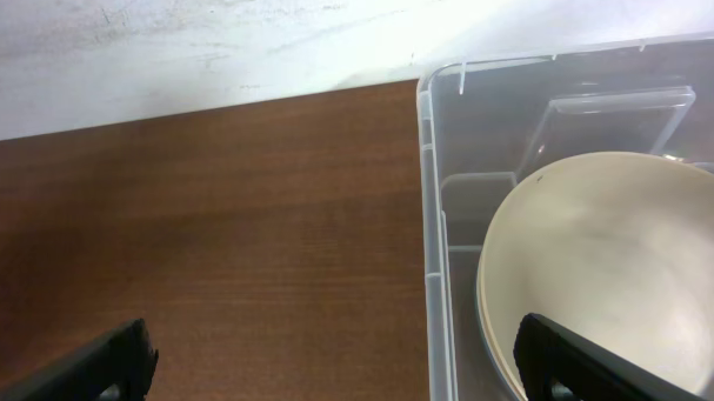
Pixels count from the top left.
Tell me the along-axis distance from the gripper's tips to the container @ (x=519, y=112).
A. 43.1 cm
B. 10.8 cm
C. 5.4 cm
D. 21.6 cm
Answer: D.
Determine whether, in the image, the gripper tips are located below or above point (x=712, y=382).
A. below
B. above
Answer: B.
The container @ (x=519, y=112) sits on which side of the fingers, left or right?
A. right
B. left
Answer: A.
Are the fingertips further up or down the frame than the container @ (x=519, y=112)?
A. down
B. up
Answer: A.
